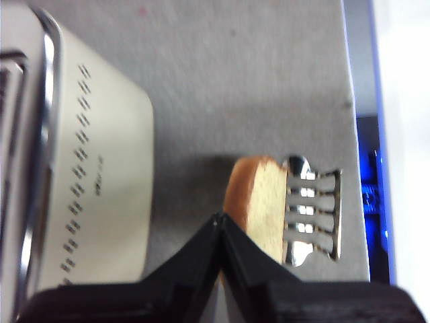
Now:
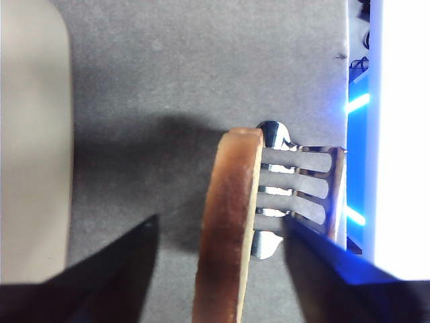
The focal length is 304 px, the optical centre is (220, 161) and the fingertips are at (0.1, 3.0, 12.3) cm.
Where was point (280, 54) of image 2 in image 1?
[298, 107]
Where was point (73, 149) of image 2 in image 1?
[153, 184]
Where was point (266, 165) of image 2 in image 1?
[297, 191]
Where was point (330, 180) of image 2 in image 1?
[335, 195]
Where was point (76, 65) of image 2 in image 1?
[157, 128]
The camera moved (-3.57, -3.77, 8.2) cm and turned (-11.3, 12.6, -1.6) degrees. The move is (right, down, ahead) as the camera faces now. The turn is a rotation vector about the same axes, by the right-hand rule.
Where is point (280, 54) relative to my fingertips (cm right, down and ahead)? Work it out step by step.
Same point in image 1: (298, 107)
Lens distortion: small
Corrected for the turn = (298, 107) rotated by (11.3, -12.6, 1.6) degrees = (234, 46)
Parallax in x = 234 - 280 = -46 px
Pixels from centre = 234 - 220 = 14 px
Depth = (focal length × move right - pixels from centre × move ahead) / parallax = (304 × (-3.57) - 14 × 8.2) / (-46) = (-1085.28 - 114.8) / (-46) = -1200.08 / (-46) = 26.1 cm
Right of the camera = (x - centre x) × depth / focal length = (280 - 220) × 26.1 / 304 = 5.2 cm
Down from the camera = (y - centre y) × depth / focal length = (54 - 161) × 26.1 / 304 = -9.2 cm
Offset = (right, down, depth) - fingertips = (5.2, -9.2, 26.1) - (0.1, 3.0, 12.3) = (5.1, -12.2, 13.8) cm
Between the fingers? no
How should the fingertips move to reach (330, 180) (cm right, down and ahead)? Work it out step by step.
Same point in image 1: (335, 195)
Lens distortion: small
Corrected for the turn = (335, 195) rotated by (11.3, -12.6, 1.6) degrees = (263, 137)
Parallax in x = 263 - 330 = -67 px
Pixels from centre = 263 - 220 = 43 px
Depth = (focal length × move right - pixels from centre × move ahead) / parallax = (304 × (-3.57) - 43 × 8.2) / (-67) = (-1085.28 - 352.6) / (-67) = -1437.88 / (-67) = 21.5 cm
Right of the camera = (x - centre x) × depth / focal length = (330 - 220) × 21.5 / 304 = 7.8 cm
Down from the camera = (y - centre y) × depth / focal length = (180 - 161) × 21.5 / 304 = 1.3 cm
Offset = (right, down, depth) - fingertips = (7.8, 1.3, 21.5) - (0.1, 3.0, 12.3) = (7.7, -1.7, 9.2) cm
Between the fingers? no
